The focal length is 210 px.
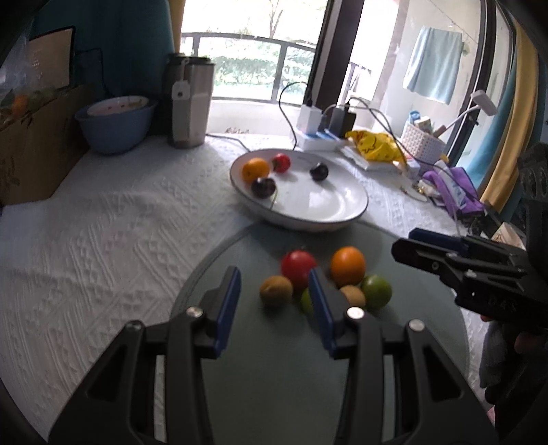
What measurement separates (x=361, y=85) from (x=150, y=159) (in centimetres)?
232.4

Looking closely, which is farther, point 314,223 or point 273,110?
point 273,110

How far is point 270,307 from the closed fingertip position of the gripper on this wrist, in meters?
0.041

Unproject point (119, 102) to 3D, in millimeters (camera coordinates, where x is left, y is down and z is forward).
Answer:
(298, -233, 278)

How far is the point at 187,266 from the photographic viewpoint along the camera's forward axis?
6.69 inches

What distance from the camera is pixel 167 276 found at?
15.8 cm

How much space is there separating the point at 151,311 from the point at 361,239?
0.751 feet

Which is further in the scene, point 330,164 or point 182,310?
point 330,164

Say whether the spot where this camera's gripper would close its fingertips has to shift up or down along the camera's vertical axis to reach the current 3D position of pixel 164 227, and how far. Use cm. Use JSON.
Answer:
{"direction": "up", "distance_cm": 2.9}

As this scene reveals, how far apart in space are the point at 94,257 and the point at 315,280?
199 millimetres

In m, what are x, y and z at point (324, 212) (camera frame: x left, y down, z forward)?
(-0.064, -0.010, 0.249)

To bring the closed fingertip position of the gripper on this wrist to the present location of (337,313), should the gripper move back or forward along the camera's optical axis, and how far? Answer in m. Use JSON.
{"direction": "back", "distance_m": 0.053}

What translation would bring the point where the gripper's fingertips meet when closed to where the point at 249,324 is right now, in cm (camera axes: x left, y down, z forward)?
(1.6, 4.2, 1.1)

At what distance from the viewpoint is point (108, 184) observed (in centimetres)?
22.1

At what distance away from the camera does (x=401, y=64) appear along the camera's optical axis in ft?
4.392

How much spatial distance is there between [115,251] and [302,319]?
0.593 ft

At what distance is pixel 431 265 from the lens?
10.9cm

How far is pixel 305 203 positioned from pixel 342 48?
432mm

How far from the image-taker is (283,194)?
26.1cm

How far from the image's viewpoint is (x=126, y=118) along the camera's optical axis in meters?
0.233

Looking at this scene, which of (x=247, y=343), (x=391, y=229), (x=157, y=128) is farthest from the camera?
(x=157, y=128)

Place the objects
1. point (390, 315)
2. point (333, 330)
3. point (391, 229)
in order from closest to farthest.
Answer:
point (333, 330) < point (390, 315) < point (391, 229)

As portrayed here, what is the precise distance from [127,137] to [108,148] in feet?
0.130

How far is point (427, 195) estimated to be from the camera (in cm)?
35.7

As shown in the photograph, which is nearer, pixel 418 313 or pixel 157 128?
pixel 418 313

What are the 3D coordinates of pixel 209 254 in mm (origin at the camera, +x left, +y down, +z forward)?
(57, 30, 183)

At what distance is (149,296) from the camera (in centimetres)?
14.0
